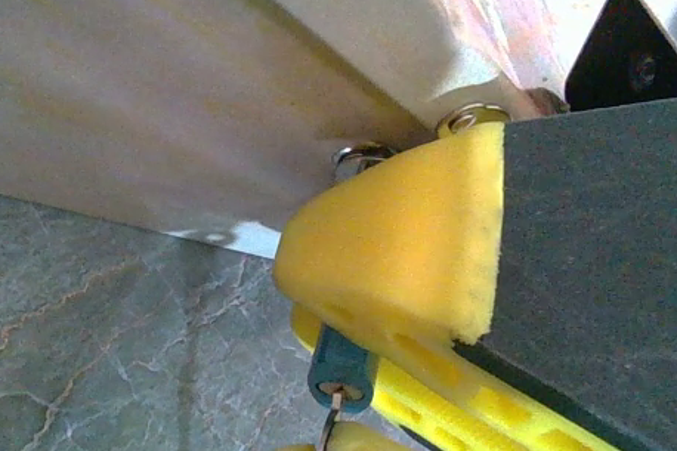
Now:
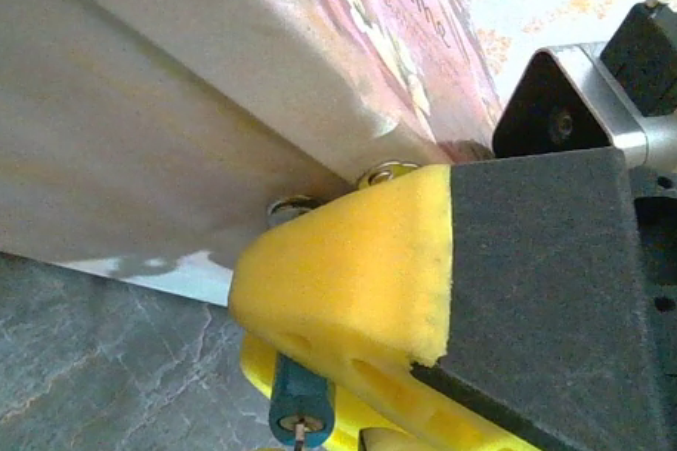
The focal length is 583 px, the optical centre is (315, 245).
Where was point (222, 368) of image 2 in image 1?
[263, 297]
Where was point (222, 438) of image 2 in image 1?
[261, 367]
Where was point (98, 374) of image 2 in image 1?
[136, 282]
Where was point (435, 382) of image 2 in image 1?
moved
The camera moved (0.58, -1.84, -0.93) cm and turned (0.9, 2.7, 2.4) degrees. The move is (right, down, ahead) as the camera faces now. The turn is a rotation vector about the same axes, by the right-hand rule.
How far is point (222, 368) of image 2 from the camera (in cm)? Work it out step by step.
Match in image 1: (263, 297)
Lens distortion: small
Without the rotation = (263, 297) rotated by (-0.9, -2.7, -2.4) degrees = (238, 309)
Shift in y = 309 - 368 = -59 px
Pixels from centre = 309 - 245 = 64 px
Depth = (focal length · move down - pixels from centre · move ahead) / shift = (583 · (-1.84) - 64 · (-0.93)) / (-59) = (-1072.72 - (-59.52)) / (-59) = -1013.2 / (-59) = 17.2 cm
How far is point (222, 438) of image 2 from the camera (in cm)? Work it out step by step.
Match in image 1: (261, 367)
Lens distortion: small
Without the rotation = (261, 367) rotated by (-0.9, -2.7, -2.4) degrees = (238, 380)
Shift in y = 380 - 438 = -58 px
Pixels from centre = 380 - 245 = 135 px
Depth = (focal length · move down - pixels from centre · move ahead) / shift = (583 · (-1.84) - 135 · (-0.93)) / (-58) = (-1072.72 - (-125.55)) / (-58) = -947.17 / (-58) = 16.3 cm
